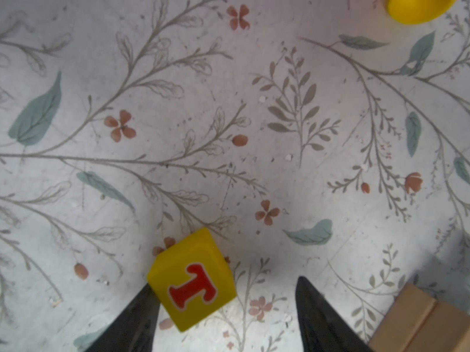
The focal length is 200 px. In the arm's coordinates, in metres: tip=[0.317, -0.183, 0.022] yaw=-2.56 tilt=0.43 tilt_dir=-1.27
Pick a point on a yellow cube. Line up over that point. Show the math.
Yellow cube: at (189, 276)
Going straight down, the gripper lands at: (226, 290)
Gap right in the picture ~ -0.017 m
Gap up in the picture ~ 0.011 m
Picture right, in the arm's axes = (cos(yaw), sin(yaw)) = (cos(-2.56), sin(-2.56)) = (-0.836, -0.549)
Picture up, in the arm's axes = (-sin(yaw), cos(yaw)) = (0.549, -0.836)
Move = gap right * picture right + gap up * picture up = -0.017 * (-0.836, -0.549) + 0.011 * (0.549, -0.836) = (0.020, 0.000) m
Goal = tip + move = (0.317, -0.183) + (0.020, 0.000) = (0.337, -0.183) m
Distance to move = sqrt(0.020**2 + 0.000**2) = 0.02000 m
Already lined up (within 0.02 m)? 0.02000 >= 0.02, so no
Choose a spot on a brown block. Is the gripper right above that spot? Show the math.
Brown block: at (412, 307)
Going straight down, the gripper lands at: (226, 290)
Gap right in the picture ~ 0.105 m
Gap up in the picture ~ -0.019 m
Picture right, in the arm's axes = (cos(yaw), sin(yaw)) = (cos(-2.56), sin(-2.56)) = (-0.836, -0.549)
Picture up, in the arm's axes = (-sin(yaw), cos(yaw)) = (0.549, -0.836)
Move = gap right * picture right + gap up * picture up = 0.105 * (-0.836, -0.549) + (-0.019) * (0.549, -0.836) = (-0.098, -0.042) m
Goal = tip + move = (0.317, -0.183) + (-0.098, -0.042) = (0.219, -0.225) m
Distance to move = sqrt((-0.098)**2 + (-0.042)**2) = 0.107 m
Lined up (within 0.02 m)? 0.107 >= 0.02, so no
